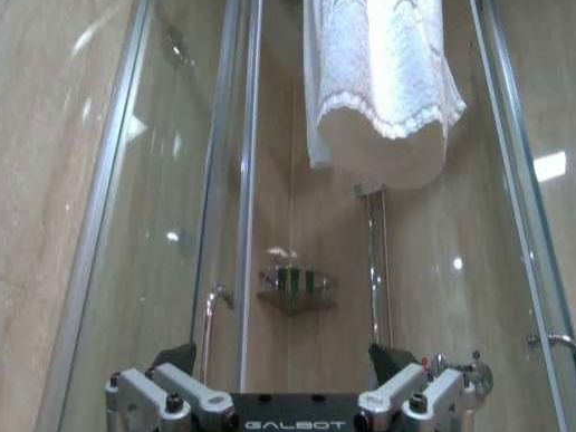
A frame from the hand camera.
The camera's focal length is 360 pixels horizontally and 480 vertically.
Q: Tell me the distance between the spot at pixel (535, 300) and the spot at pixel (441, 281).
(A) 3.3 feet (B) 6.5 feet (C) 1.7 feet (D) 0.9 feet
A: C
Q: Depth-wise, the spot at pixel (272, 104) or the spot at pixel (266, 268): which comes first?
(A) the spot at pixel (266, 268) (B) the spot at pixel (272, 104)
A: A
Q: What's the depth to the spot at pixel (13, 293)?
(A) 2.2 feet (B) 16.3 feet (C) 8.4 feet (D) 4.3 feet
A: A
